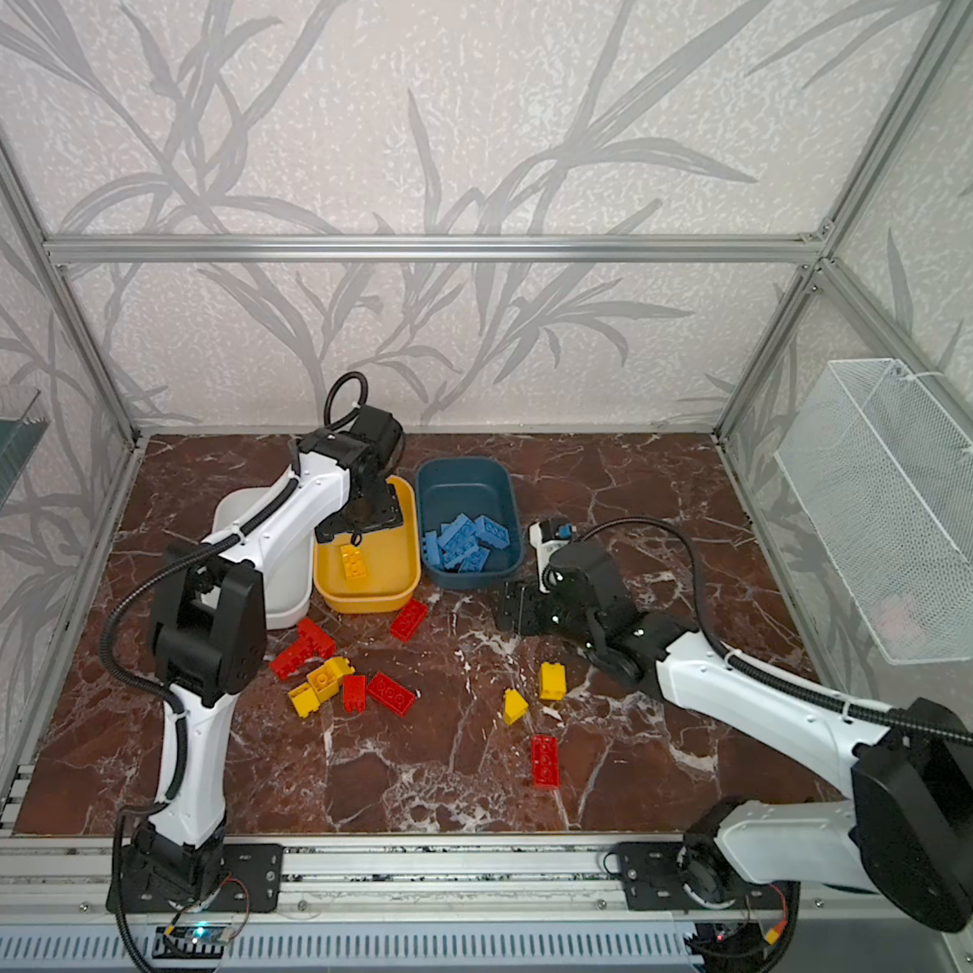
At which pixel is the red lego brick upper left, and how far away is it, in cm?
(312, 642), 91.9 cm
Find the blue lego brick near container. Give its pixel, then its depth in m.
(484, 528), 1.016 m
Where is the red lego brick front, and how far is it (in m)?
(542, 745), 0.836 m
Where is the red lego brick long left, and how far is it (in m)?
(288, 662), 0.903 m
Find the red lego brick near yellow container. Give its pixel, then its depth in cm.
(414, 612), 96.1 cm
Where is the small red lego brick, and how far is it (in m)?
(355, 691), 0.876 m
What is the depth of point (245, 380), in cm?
117.8
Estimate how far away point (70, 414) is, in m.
1.079
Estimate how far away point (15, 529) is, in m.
0.933
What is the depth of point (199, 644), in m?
0.550
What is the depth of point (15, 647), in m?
0.926
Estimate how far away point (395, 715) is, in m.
0.871
